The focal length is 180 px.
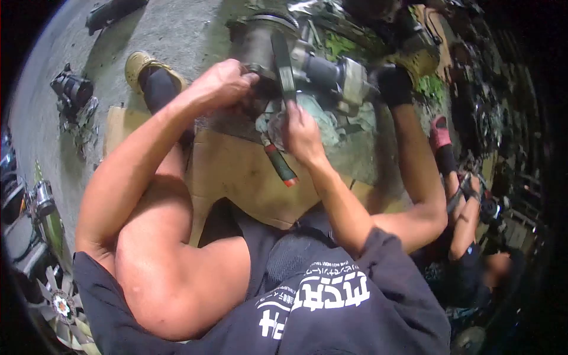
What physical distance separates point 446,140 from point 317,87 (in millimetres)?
569

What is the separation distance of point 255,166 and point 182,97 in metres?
0.320

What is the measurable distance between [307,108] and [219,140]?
24.1 cm

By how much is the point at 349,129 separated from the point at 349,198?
287 mm

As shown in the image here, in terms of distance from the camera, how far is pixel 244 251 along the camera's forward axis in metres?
0.311

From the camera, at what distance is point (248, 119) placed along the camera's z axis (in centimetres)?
46.0

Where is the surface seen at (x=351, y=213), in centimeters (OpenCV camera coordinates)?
(13.4, 5.5, 30.6)

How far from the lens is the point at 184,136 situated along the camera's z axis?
17.41 inches

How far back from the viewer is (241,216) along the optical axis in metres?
0.460

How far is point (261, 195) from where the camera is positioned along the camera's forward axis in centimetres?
50.5

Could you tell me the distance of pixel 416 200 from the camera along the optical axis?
388 millimetres

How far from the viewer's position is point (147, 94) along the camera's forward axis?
335 mm

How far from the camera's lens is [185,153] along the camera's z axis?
1.497 ft

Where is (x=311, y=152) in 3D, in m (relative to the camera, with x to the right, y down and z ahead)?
(0.059, -0.052, 0.309)

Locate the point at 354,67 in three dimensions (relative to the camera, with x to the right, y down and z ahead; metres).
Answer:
(0.179, -0.266, 0.334)

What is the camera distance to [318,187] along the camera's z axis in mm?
328

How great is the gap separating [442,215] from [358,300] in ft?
1.207

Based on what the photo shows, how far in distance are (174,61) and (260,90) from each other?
29.6 centimetres
